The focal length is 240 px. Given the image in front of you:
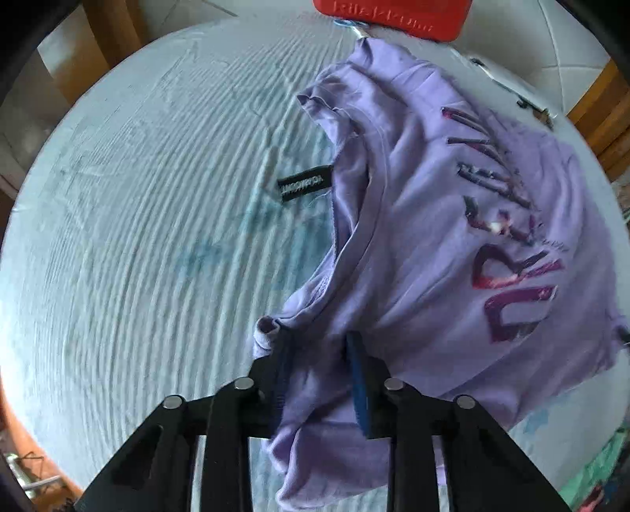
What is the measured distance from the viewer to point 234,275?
0.504 ft

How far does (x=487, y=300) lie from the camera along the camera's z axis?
0.395 feet

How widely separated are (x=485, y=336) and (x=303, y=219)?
0.141 m

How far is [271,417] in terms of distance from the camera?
0.069 meters

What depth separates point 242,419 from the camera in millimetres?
65

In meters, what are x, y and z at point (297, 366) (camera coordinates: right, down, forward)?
(-0.011, 0.048, 0.121)

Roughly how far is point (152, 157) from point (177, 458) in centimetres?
25.7

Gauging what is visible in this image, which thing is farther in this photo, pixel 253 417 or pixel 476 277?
pixel 476 277

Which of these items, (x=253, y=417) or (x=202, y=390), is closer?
(x=253, y=417)

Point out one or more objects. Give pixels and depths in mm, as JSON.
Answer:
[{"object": "pale blue ribbed cloth", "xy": [150, 244], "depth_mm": 158}]

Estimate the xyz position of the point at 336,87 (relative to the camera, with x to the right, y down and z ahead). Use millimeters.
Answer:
(18, -193, 196)

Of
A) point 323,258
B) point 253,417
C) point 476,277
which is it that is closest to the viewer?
point 253,417

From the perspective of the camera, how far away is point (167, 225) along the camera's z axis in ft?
0.535

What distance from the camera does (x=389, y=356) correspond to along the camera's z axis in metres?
0.124

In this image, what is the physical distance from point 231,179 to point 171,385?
0.530 feet

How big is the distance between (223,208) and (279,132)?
0.091m

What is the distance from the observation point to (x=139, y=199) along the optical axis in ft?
0.559

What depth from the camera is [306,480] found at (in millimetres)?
98
